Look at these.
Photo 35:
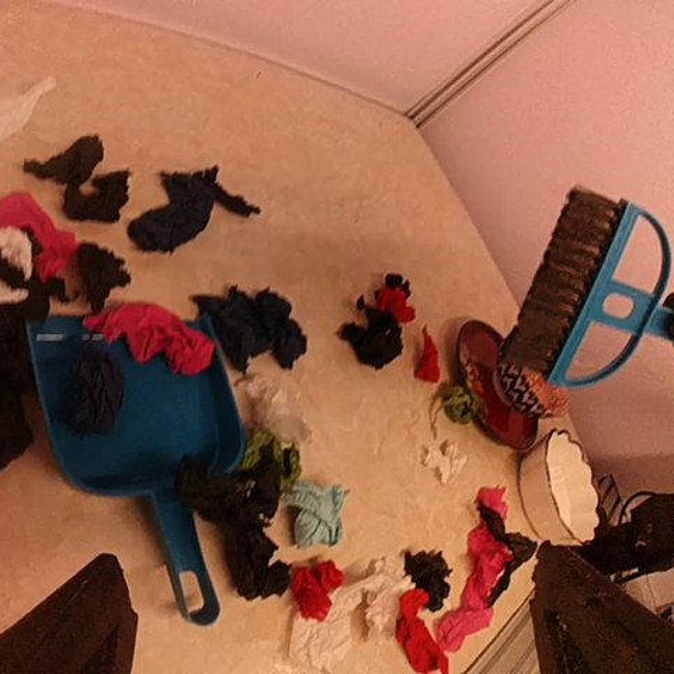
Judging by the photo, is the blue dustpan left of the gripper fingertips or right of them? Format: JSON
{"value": "left"}

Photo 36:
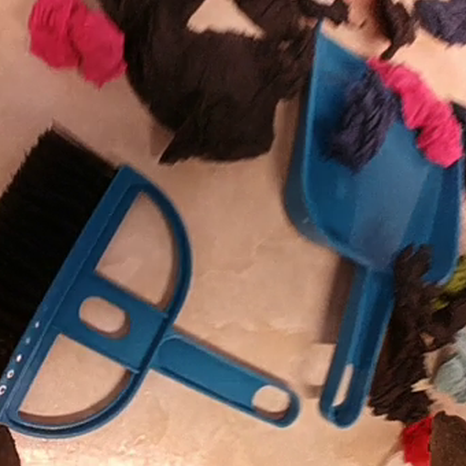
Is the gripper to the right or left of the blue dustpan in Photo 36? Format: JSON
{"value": "left"}

